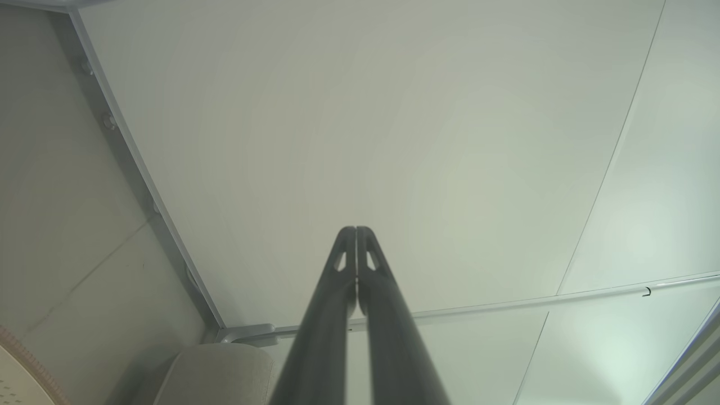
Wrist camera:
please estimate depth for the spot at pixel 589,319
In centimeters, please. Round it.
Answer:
~101 centimeters
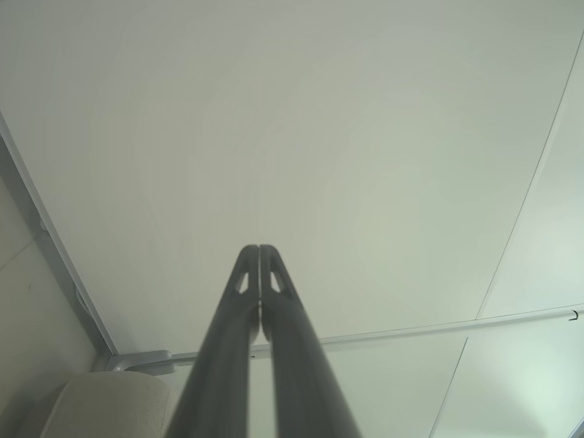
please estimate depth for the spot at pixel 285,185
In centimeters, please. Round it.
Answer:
~69 centimeters
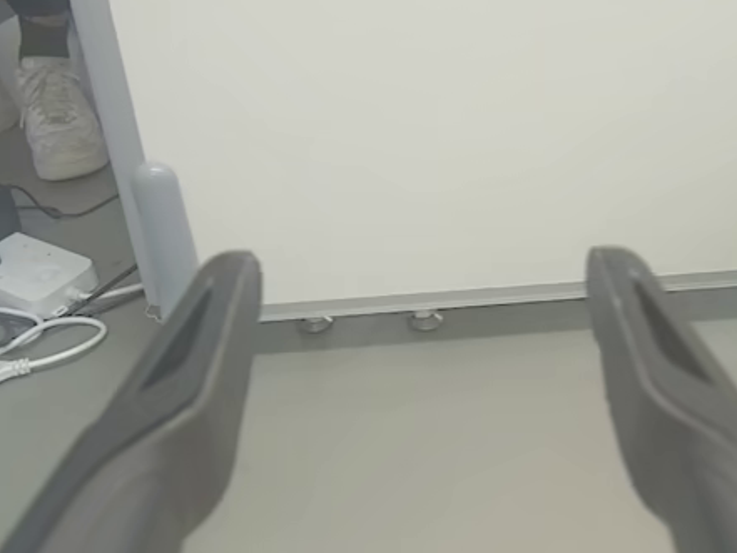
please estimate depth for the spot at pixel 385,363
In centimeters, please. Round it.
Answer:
~86 centimeters
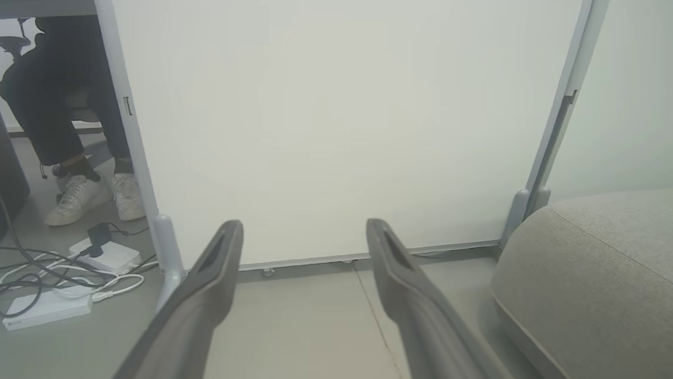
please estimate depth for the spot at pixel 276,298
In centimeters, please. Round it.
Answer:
~80 centimeters
